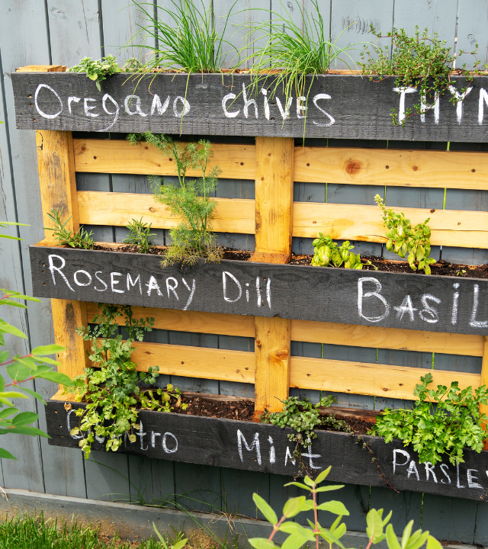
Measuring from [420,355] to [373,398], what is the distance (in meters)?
0.31

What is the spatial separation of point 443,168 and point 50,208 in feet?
5.97

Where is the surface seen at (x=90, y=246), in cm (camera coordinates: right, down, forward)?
(-74, -13, 247)

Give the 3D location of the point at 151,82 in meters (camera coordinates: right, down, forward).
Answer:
(-0.38, -0.78, 2.11)

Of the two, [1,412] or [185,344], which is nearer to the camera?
[1,412]

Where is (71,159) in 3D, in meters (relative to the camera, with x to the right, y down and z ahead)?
(-0.83, -0.55, 2.47)

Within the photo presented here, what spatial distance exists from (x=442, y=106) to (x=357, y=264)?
695mm

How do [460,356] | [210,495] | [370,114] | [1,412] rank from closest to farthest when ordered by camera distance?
1. [1,412]
2. [370,114]
3. [460,356]
4. [210,495]

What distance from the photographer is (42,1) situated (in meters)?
2.35

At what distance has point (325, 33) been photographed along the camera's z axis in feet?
6.98

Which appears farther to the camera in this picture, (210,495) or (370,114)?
(210,495)

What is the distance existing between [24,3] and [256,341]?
190cm

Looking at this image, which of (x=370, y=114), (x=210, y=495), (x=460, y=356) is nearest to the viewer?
(x=370, y=114)

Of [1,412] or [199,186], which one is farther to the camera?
[199,186]

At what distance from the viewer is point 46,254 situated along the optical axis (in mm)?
2400

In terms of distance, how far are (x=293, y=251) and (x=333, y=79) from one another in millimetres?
775

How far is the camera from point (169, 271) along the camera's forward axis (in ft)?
7.52

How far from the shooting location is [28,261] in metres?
2.79

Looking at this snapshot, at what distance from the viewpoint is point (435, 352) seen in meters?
2.37

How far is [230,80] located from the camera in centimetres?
204

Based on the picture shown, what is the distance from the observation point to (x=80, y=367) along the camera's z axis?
106 inches

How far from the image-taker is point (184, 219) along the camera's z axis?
231 centimetres

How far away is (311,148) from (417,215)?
539 millimetres
